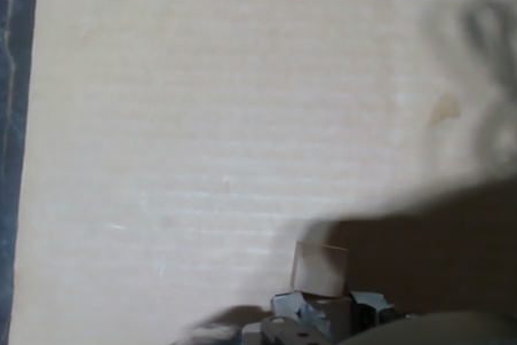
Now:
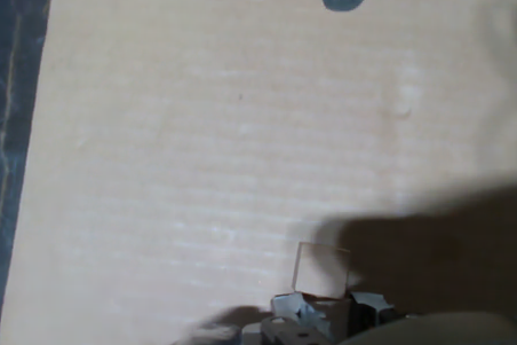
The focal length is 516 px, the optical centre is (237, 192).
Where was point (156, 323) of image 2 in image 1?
[170, 200]
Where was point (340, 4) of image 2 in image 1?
out of view
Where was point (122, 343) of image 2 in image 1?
[140, 221]
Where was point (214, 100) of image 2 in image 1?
out of view
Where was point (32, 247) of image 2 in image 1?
[44, 137]
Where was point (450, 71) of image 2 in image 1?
out of view
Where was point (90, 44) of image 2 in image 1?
out of view
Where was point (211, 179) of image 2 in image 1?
[213, 60]
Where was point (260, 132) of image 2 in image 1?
[257, 12]
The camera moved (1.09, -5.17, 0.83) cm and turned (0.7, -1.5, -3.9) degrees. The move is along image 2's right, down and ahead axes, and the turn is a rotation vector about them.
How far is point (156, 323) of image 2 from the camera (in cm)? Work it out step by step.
Same point in image 1: (170, 200)
Lens distortion: small
Without the rotation = (170, 200) rotated by (-0.7, 1.5, 3.9) degrees = (183, 202)
Shift in y = 202 - 323 = -121 px
Pixels from centre = 202 - 192 = 10 px
Depth = (focal length · move down - pixels from centre · move ahead) / shift = (516 · (-5.17) - 10 · 0.83) / (-121) = (-2667.72 - 8.3) / (-121) = -2676.02 / (-121) = 22.1 cm
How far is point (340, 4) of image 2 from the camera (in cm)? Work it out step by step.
Same point in image 1: out of view, so can't triangulate
Estimated depth ≈ 23.7 cm
